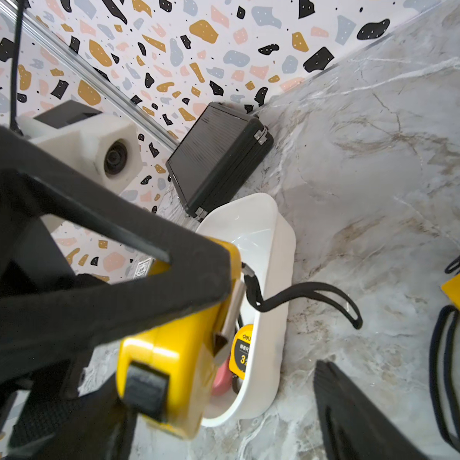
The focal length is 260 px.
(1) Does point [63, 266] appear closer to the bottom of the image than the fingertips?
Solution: no
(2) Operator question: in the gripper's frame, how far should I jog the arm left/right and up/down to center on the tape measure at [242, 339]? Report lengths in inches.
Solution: 0.6 to the right; 5.7 down
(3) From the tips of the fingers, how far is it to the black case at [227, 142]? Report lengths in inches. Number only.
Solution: 16.9
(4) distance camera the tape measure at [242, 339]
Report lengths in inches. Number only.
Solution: 11.4
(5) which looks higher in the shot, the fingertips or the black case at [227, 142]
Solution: the black case at [227, 142]
